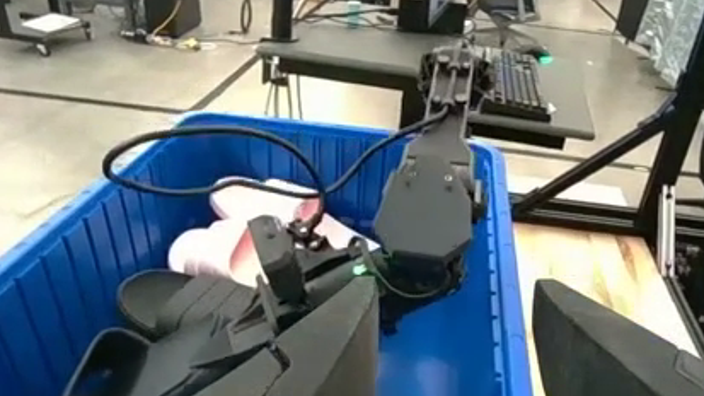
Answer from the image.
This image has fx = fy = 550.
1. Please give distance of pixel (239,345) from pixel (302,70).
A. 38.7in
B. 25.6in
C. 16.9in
A
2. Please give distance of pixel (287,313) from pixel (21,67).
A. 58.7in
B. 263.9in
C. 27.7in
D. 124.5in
D
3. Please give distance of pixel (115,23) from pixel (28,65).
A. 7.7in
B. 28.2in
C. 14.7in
B
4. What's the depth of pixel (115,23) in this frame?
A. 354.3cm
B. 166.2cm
A
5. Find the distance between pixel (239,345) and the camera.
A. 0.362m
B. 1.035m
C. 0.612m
A
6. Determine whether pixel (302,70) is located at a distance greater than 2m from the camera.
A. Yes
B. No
B
